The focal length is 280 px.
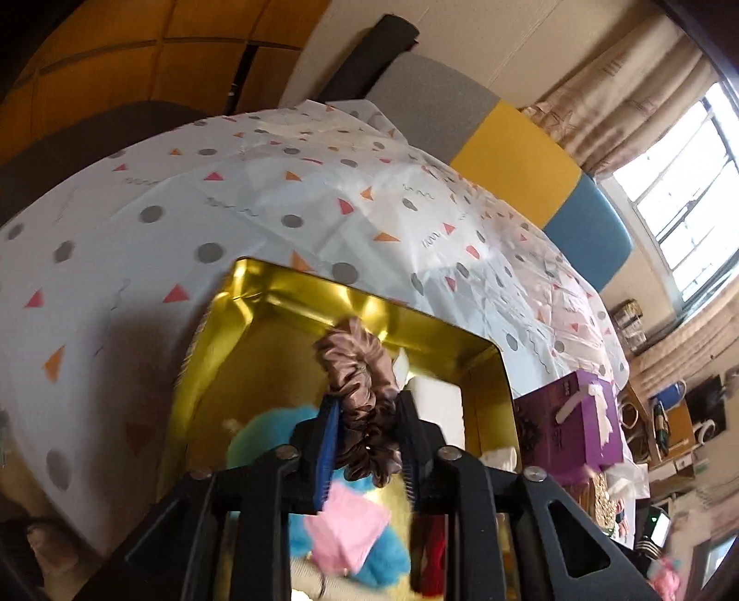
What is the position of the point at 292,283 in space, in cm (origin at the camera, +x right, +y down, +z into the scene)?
(-6.5, -3.4, 24.0)

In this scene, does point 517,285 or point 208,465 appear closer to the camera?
point 208,465

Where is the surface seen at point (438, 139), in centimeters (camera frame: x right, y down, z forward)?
(23.6, -60.2, 77.1)

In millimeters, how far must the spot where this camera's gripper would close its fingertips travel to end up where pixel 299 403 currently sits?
106

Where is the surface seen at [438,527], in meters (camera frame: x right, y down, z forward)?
(0.059, 0.169, 0.185)

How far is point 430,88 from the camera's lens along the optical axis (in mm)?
694

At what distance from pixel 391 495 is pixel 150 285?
11.13 inches

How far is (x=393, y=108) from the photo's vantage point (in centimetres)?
75.8

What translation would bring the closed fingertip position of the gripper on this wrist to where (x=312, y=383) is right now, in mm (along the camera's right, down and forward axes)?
(-45, 16, 101)

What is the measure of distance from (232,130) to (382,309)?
1.601 ft

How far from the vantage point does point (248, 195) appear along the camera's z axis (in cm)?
32.2

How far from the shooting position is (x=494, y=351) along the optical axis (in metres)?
0.29

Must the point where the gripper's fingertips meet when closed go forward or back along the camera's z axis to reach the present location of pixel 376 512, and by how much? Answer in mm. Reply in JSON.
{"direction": "forward", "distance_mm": 30}

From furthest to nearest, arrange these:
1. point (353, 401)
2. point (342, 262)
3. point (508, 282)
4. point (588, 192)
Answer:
1. point (588, 192)
2. point (508, 282)
3. point (342, 262)
4. point (353, 401)

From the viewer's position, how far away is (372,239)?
1.220 feet

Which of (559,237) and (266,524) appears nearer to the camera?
(266,524)

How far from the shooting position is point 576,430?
192mm

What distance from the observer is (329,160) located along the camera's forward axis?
428mm

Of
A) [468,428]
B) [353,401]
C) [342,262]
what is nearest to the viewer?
[353,401]

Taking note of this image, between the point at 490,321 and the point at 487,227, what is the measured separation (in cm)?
40.6

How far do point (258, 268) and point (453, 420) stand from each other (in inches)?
8.67

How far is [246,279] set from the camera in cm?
22.5

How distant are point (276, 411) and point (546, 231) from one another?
1007mm

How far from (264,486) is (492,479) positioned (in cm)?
6.2

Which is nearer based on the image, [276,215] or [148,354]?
[148,354]

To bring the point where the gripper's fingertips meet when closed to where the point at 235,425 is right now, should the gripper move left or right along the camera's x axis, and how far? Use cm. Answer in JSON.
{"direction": "left", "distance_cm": 9.6}

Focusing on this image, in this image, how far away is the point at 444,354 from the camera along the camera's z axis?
1.007 ft
